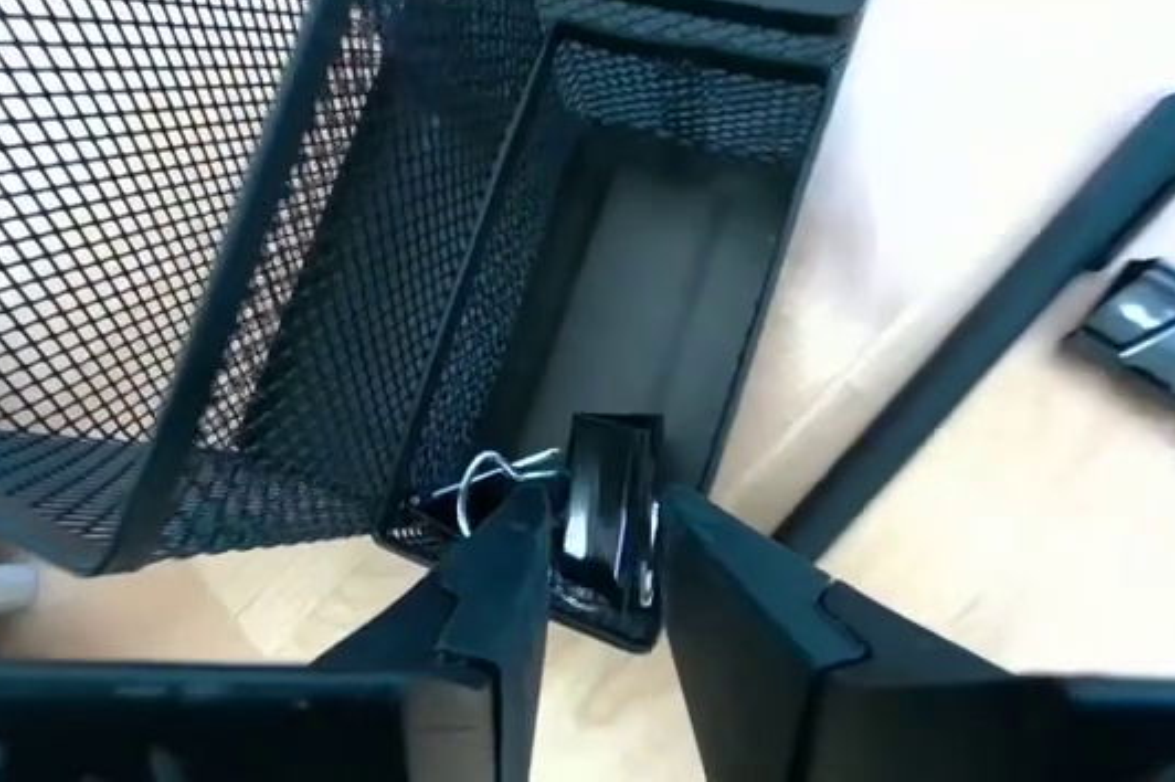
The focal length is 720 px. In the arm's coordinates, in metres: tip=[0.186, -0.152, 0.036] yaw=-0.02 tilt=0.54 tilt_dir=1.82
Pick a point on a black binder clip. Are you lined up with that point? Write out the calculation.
Black binder clip: pixel (1145, 336)
Spot straight below the gripper: (583, 517)
Offset right in the image ~ 0.104 m
Offset up in the image ~ 0.032 m
Image right, in the arm's axes = (cos(yaw), sin(yaw)) = (cos(-0.02), sin(-0.02)) = (1.000, -0.020)
Image up, in the arm's axes = (-sin(yaw), cos(yaw)) = (0.020, 1.000)
Move = offset right * image right + offset up * image up = 0.104 * (1.000, -0.020) + 0.032 * (0.020, 1.000) = (0.105, 0.030) m
Goal = tip + move = (0.186, -0.152) + (0.105, 0.030) = (0.291, -0.122) m
Length of the move = sqrt(0.105**2 + 0.030**2) = 0.109 m
Lined up (within 0.02 m)? 0.109 >= 0.02, so no
